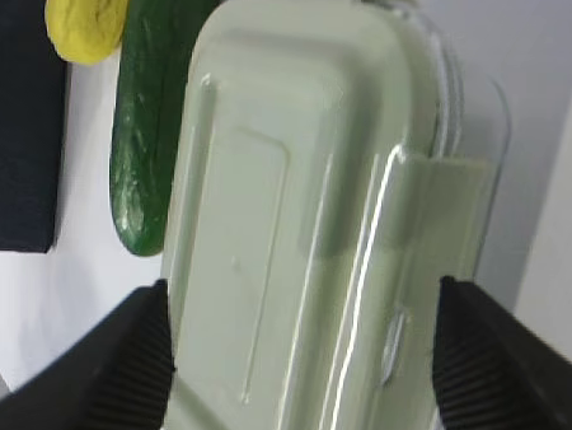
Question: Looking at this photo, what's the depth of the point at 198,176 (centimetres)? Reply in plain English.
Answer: In this image, the depth of the point at 198,176 is roughly 18.9 cm.

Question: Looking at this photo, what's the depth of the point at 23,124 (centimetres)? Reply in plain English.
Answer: In this image, the depth of the point at 23,124 is roughly 44.5 cm.

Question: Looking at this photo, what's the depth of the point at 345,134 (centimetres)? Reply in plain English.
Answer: In this image, the depth of the point at 345,134 is roughly 13.6 cm.

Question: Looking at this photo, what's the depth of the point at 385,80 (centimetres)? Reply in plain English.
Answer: In this image, the depth of the point at 385,80 is roughly 13.2 cm.

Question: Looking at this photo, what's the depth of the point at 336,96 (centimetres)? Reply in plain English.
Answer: In this image, the depth of the point at 336,96 is roughly 13.8 cm.

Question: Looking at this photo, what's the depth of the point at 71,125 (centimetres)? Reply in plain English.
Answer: In this image, the depth of the point at 71,125 is roughly 46.0 cm.

